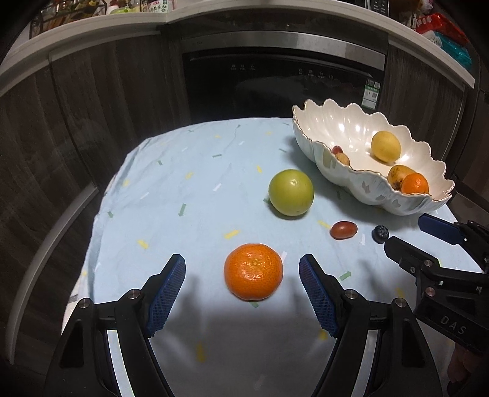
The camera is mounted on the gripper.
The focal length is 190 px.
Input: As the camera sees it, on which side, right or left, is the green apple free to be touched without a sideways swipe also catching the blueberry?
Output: left
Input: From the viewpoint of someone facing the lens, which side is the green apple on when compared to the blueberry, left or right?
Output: right
